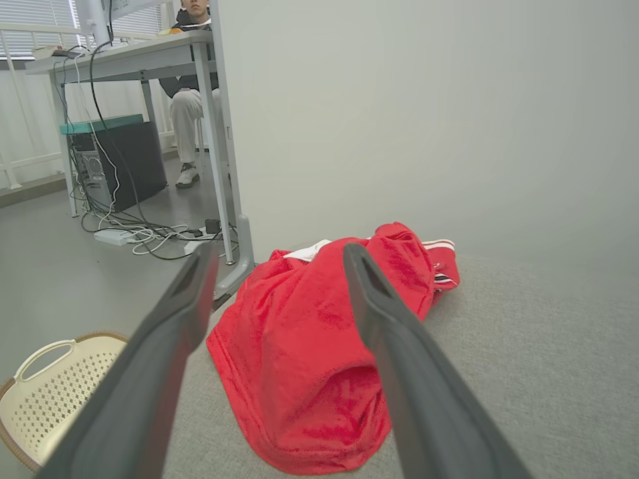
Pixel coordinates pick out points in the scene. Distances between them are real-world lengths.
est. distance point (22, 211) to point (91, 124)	0.97 meters
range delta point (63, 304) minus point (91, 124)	-0.43 meters
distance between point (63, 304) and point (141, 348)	1.28 meters
